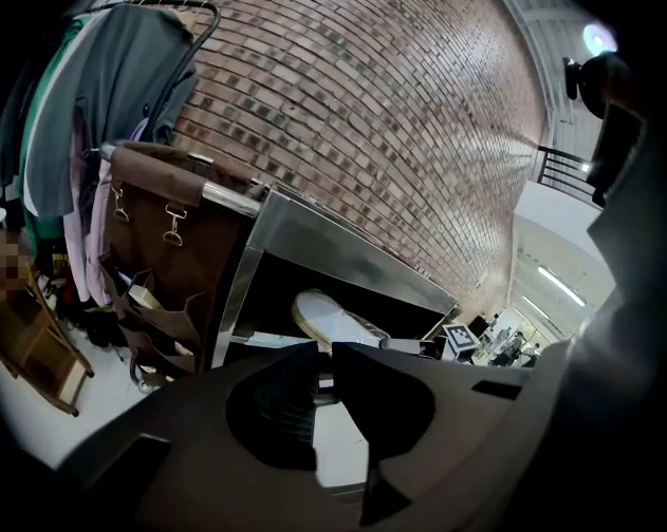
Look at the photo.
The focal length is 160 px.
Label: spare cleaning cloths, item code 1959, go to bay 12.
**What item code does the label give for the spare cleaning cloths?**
The label gives the item code 1959.

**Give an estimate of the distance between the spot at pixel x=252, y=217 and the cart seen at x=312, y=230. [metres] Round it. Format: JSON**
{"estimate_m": 0.08}

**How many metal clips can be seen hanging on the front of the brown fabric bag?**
Two metal clips can be seen on the front of the bag.

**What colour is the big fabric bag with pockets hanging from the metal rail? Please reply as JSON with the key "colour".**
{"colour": "brown"}

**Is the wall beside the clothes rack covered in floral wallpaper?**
No, that wall is made of brick.

